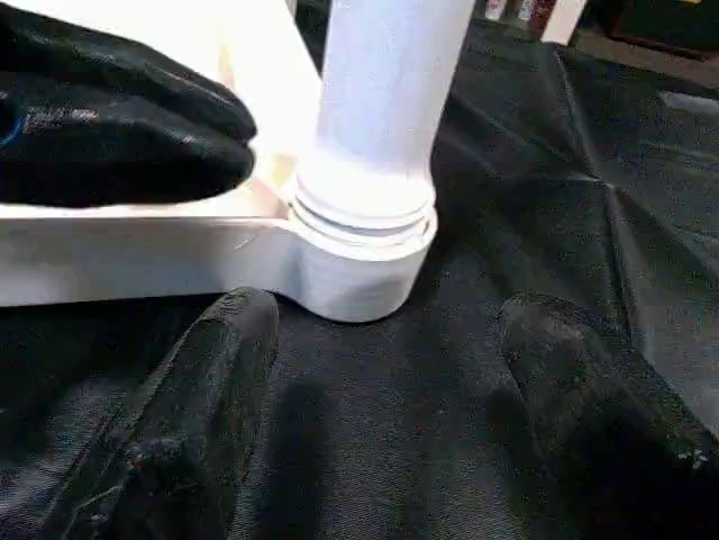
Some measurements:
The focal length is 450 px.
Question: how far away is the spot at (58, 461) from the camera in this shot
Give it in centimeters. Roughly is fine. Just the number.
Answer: 12

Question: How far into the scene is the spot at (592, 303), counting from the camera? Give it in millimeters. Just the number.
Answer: 205

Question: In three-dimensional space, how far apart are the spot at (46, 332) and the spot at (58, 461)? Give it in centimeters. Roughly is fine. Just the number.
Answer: 5

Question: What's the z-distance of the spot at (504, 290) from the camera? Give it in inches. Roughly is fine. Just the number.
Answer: 8

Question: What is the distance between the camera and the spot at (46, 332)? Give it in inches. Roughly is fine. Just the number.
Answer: 6

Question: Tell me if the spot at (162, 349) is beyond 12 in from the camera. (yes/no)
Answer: No.

